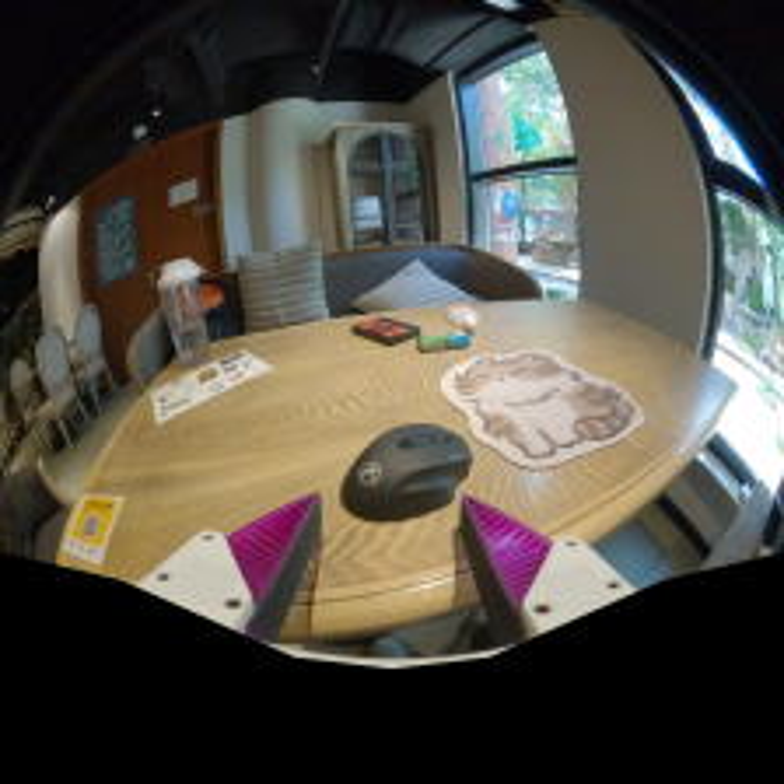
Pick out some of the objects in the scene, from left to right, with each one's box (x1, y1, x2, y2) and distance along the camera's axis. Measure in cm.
- brown leather sofa: [126, 242, 542, 392], 147.5 cm
- white printed paper: [150, 350, 273, 424], 49.1 cm
- clear plastic cup: [158, 259, 210, 364], 44.6 cm
- striped pillow: [238, 242, 332, 332], 132.8 cm
- wooden glass cabinet: [329, 122, 438, 248], 198.8 cm
- black computer mouse: [343, 424, 472, 522], 22.2 cm
- striped pillow: [354, 259, 476, 312], 140.3 cm
- black red box: [354, 318, 420, 346], 56.1 cm
- green small packet: [416, 332, 469, 354], 49.7 cm
- cat-shaped mouse pad: [441, 350, 644, 469], 33.4 cm

